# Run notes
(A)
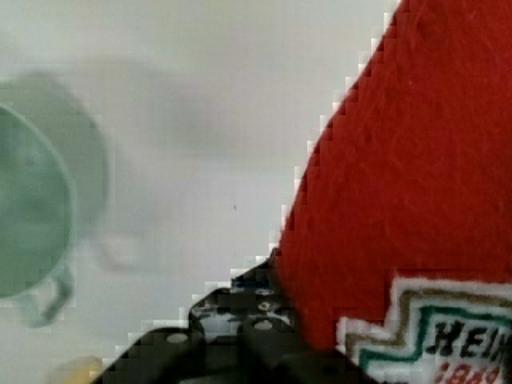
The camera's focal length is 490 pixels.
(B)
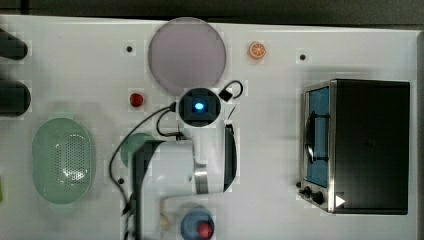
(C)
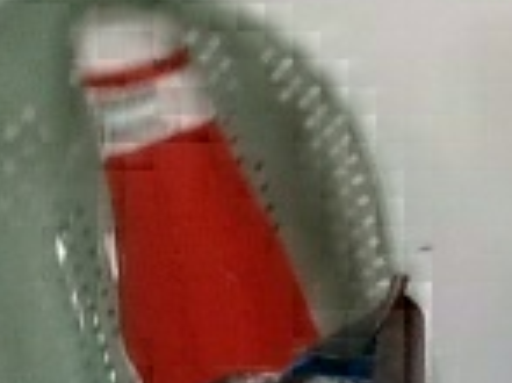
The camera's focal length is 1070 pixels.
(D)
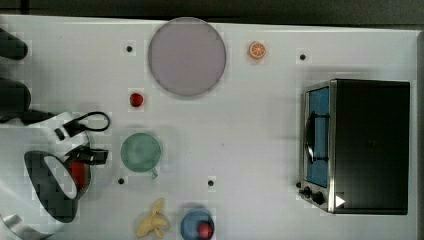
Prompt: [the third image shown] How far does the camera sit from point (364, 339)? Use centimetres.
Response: 14

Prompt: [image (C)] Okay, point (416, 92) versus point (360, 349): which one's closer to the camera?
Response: point (360, 349)

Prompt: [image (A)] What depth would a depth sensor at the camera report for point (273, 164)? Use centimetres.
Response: 35

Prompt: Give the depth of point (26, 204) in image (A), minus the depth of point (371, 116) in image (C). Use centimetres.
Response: -9

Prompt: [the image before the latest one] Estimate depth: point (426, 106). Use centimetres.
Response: 43

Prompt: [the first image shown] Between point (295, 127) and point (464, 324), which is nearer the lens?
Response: point (464, 324)

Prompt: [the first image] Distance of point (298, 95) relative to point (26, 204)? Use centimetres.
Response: 20

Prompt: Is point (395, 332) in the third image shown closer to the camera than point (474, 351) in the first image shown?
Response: No

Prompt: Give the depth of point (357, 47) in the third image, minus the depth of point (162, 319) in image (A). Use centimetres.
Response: 10

